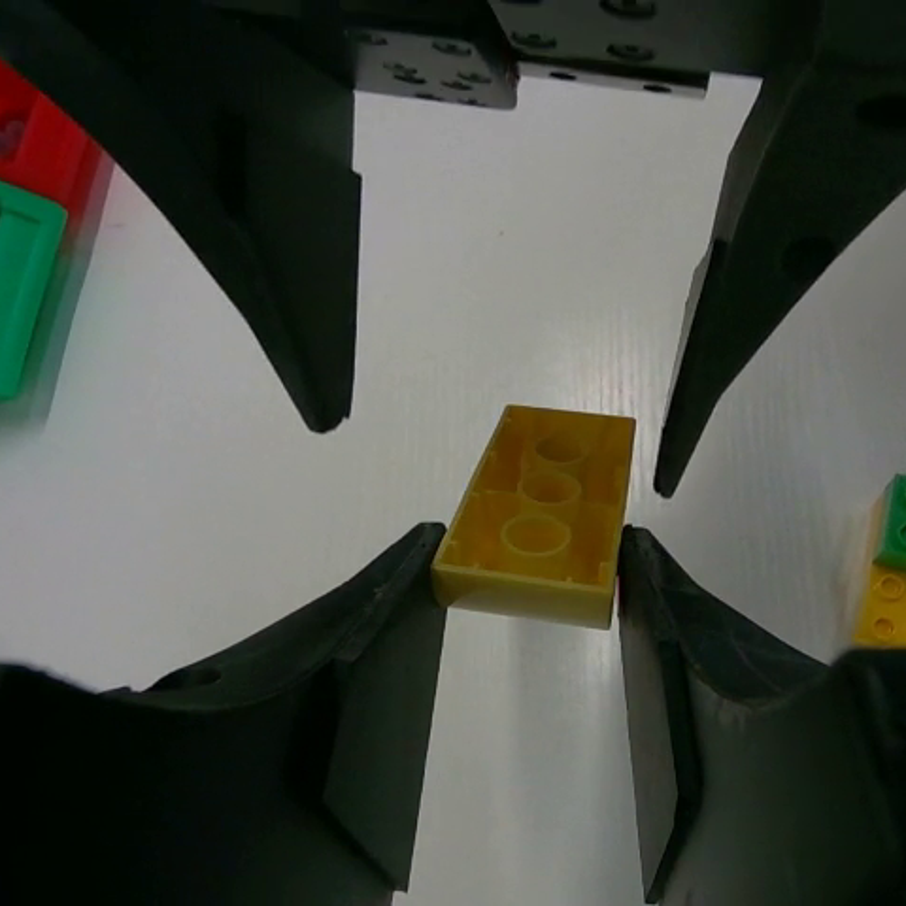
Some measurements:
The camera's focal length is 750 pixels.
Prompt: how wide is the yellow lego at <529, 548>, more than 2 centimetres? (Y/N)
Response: Y

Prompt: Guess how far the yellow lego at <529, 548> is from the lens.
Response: About 13.5 centimetres

